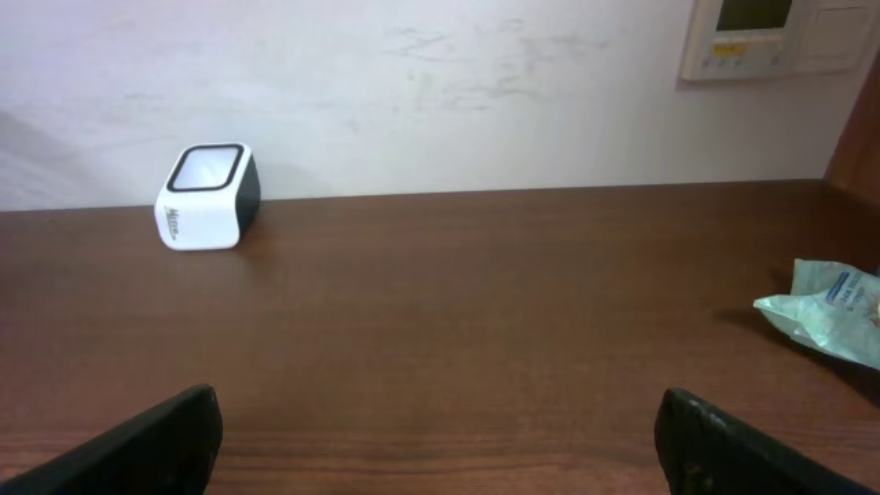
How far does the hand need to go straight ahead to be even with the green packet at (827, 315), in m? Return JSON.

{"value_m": 0.204}

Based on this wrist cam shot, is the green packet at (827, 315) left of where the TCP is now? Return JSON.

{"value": false}

